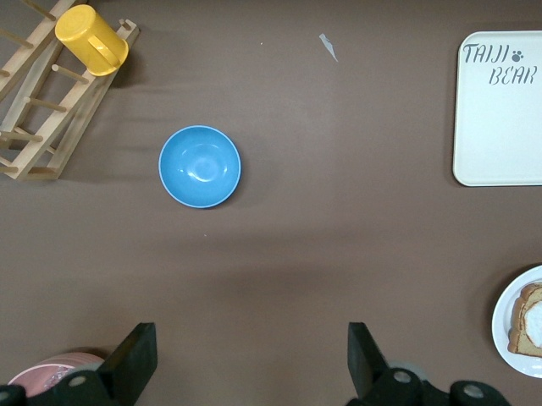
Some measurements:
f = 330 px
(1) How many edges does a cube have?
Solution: A cube has twelve edges.
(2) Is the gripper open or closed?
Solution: The gripper is open.
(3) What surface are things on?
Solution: A plain brown surface
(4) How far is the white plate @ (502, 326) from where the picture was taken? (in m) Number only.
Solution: 0.609
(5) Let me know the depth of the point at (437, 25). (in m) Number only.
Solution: 0.560
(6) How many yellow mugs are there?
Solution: One
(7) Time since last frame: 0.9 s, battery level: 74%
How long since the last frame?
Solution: It has been 0.9 s since the last frame.
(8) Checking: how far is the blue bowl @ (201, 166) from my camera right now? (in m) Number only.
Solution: 0.573
